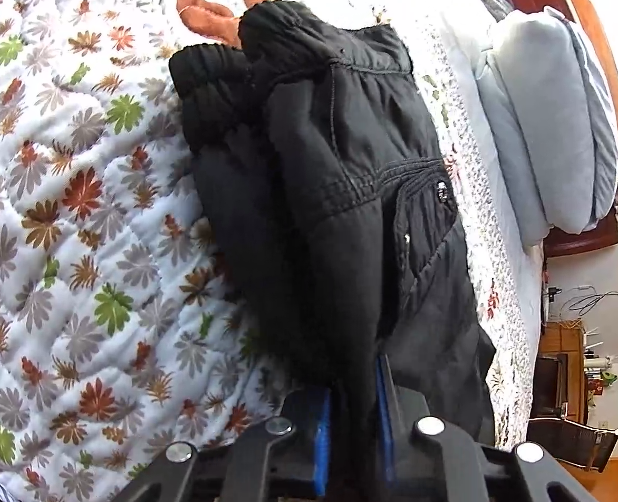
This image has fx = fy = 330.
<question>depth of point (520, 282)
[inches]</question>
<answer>About 31.4 in.</answer>
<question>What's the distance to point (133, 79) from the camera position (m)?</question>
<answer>About 0.091 m.</answer>
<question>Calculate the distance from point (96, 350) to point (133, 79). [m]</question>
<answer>About 0.090 m.</answer>
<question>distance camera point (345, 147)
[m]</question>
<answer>About 0.104 m.</answer>
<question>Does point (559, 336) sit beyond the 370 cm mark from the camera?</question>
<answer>No.</answer>
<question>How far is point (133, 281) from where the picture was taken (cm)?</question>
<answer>About 9.0 cm.</answer>
